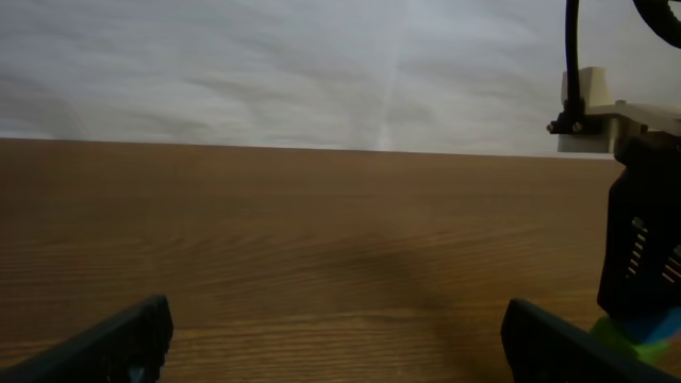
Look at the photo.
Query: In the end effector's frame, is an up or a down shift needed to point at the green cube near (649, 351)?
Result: down
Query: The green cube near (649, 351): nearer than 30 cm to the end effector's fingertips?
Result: yes
